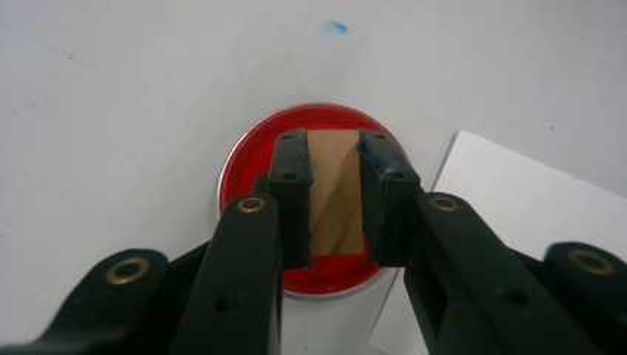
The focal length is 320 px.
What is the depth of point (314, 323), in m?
0.127
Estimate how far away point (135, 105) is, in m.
0.156
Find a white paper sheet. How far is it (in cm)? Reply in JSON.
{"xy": [540, 207], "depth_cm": 13.5}
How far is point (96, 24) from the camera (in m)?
0.169
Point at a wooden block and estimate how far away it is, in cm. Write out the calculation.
Pixel: (336, 228)
Endpoints: (332, 131), (337, 254)
Apparent size = √((337 - 332)² + (254 - 131)²) = 123 px
True size ≈ 3.8 cm
Depth = focal length × true size / apparent size = 320 × 3.8 / 123 = 9.9 cm
